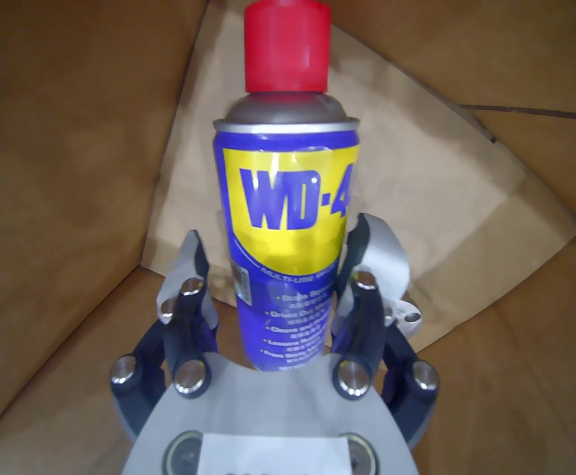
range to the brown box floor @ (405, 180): 13 cm
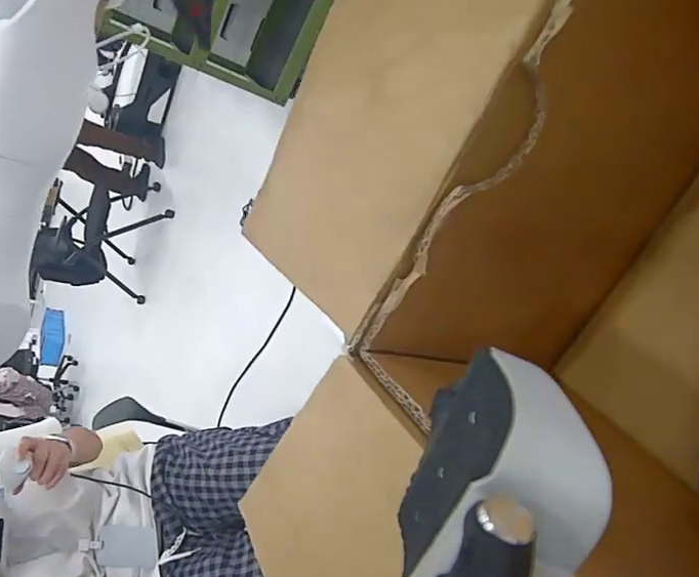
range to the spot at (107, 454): 88 cm
